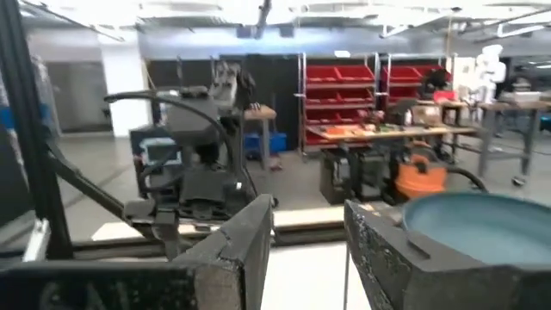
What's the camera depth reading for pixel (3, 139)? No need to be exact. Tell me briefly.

Somewhere near 261 centimeters.

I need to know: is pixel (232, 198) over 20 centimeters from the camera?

yes

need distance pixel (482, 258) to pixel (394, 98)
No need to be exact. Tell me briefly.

About 431 centimeters, straight-line.

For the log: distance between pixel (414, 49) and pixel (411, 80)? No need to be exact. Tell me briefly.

Estimated: 116 centimeters.

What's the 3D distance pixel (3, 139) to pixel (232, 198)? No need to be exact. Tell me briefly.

About 341 centimeters apart.

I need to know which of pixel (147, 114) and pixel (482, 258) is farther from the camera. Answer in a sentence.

Pixel (147, 114) is the more distant one.

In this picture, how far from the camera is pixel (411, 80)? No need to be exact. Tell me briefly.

416 centimeters or so.

